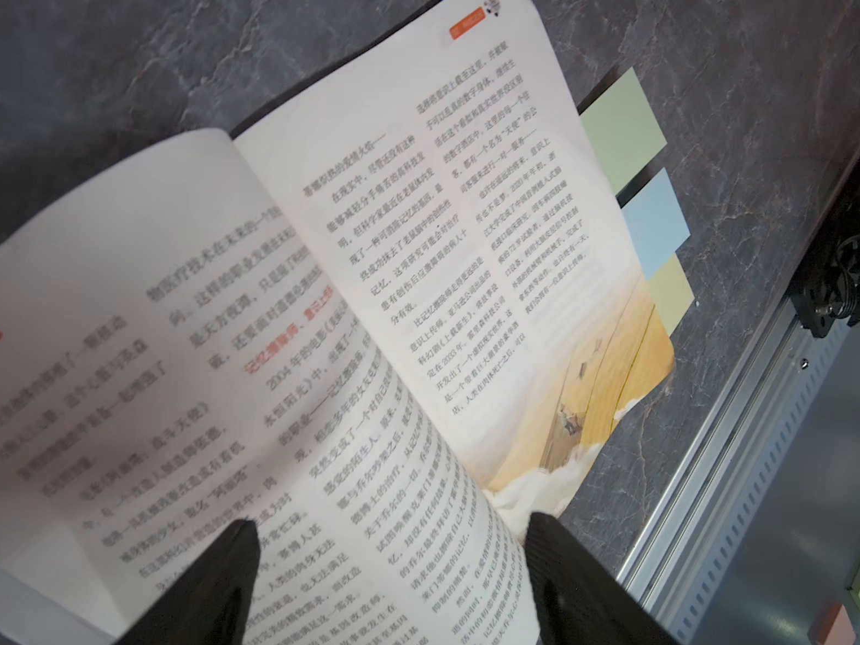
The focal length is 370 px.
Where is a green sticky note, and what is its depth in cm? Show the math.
Position in the image: (624, 133)
Opposite edges: (605, 91), (640, 170)
Span in the image = sqrt((640 - 605)^2 + (170 - 91)^2) = 86 px
Physical span ≈ 5.1 cm
Depth = focal length * physical span / span in the image = 370 * 5.1 / 86 = 21.9 cm
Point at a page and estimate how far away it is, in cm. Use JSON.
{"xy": [427, 167], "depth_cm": 18.0}
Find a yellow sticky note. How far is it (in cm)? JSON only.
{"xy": [668, 285], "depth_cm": 26.9}
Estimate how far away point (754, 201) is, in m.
0.303
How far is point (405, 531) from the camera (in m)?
0.152
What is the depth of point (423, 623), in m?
0.158
